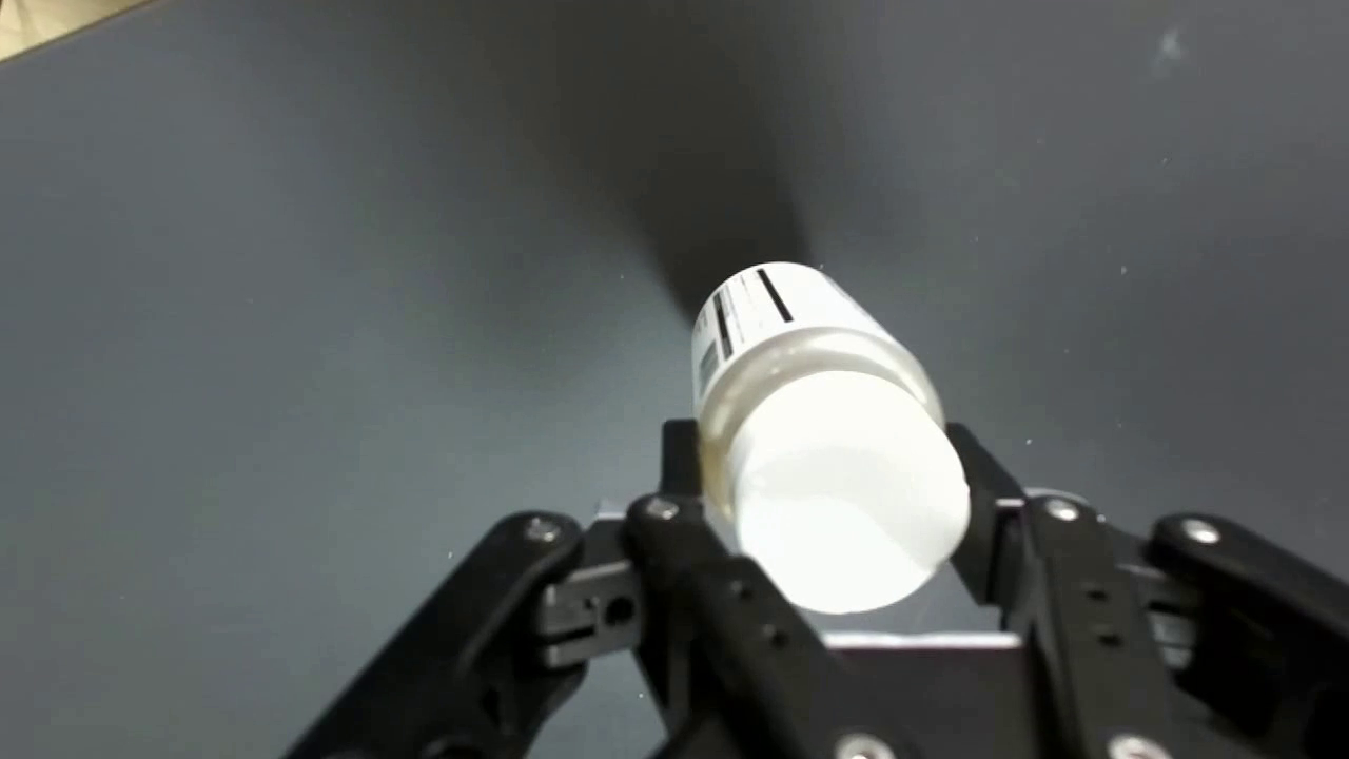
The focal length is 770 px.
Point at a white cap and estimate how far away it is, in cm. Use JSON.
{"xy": [849, 491], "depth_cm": 13.8}
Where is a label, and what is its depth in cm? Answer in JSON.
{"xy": [780, 298], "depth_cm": 19.0}
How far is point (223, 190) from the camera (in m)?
0.243
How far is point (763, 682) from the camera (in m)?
0.080
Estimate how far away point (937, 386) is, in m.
0.286
